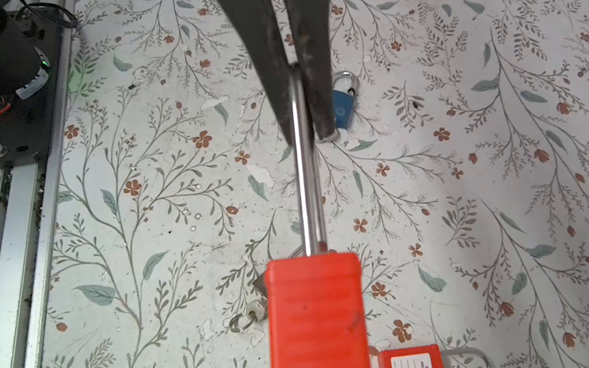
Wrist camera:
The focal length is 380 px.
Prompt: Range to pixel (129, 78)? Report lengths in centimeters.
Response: 43.7 cm

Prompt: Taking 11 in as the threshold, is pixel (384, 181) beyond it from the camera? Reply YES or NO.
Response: YES

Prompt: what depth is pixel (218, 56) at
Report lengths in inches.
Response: 17.7 in

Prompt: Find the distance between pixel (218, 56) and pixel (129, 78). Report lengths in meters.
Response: 0.098 m

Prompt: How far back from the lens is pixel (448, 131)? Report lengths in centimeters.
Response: 39.2 cm

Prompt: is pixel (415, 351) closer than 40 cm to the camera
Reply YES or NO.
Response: YES

